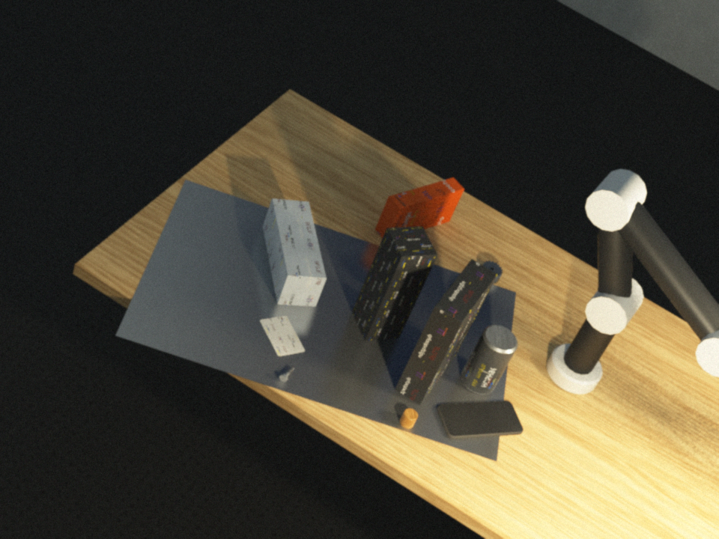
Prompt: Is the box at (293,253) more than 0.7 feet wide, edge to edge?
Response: No

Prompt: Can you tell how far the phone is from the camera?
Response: 7.4 feet

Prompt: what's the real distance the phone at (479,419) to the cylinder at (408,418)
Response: 0.5 feet

